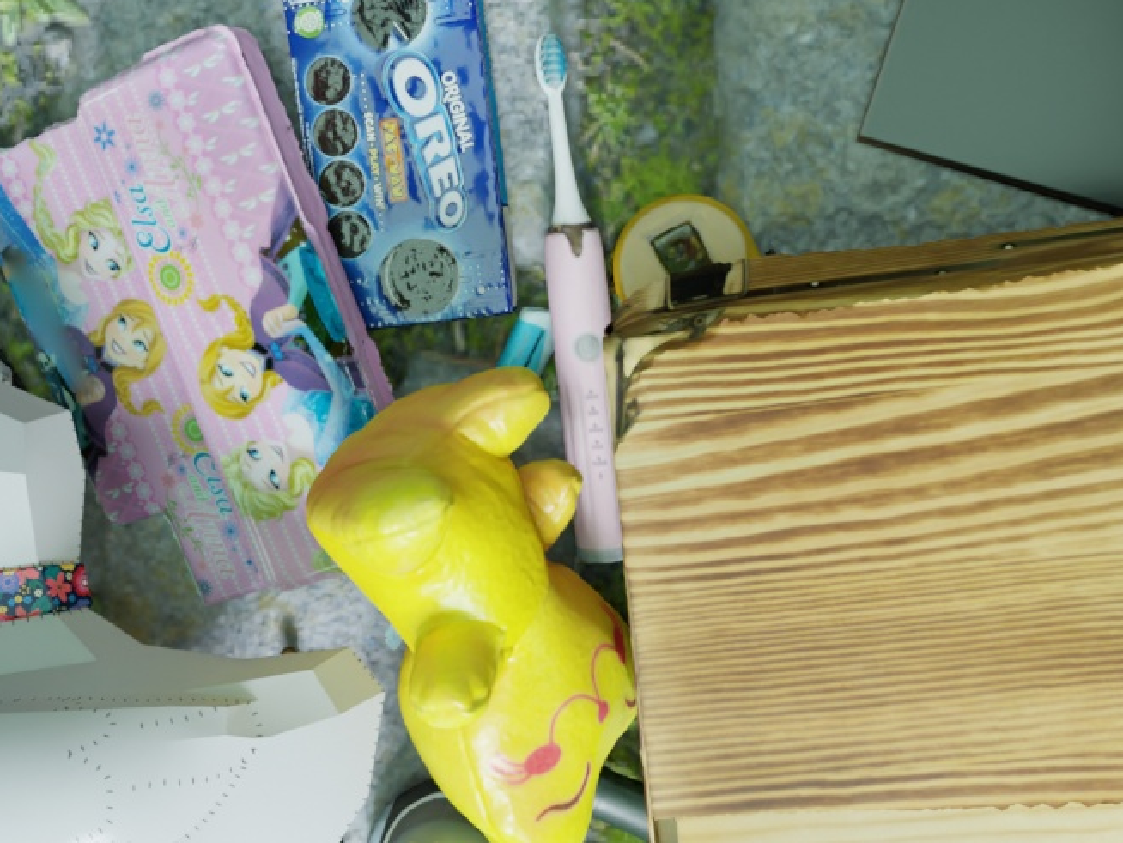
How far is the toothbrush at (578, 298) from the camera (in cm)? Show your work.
Opposite edges: (554, 33), (601, 562)
True size across the line of sight ≈ 22.3 cm
Size in pixels = √((601 - 554)² + (562 - 33)²) = 531 px
Focal length ≈ 1580 px
Depth = focal length × true size / size in pixels = 1580 × 22.3 / 531 = 66.4 cm
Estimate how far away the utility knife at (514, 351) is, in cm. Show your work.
Opposite edges: (545, 307), (398, 650)
True size across the line of sight ≈ 16.5 cm
Size in pixels = √((545 - 398)² + (650 - 307)²) = 373 px
Depth = focal length × true size / size in pixels = 1580 × 16.5 / 373 = 69.9 cm
